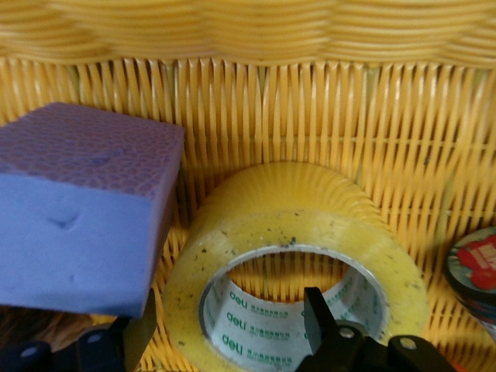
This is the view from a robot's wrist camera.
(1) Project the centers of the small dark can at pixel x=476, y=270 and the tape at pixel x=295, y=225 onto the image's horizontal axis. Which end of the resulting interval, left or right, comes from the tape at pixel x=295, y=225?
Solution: left
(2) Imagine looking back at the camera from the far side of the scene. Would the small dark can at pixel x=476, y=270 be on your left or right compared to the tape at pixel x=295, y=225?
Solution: left
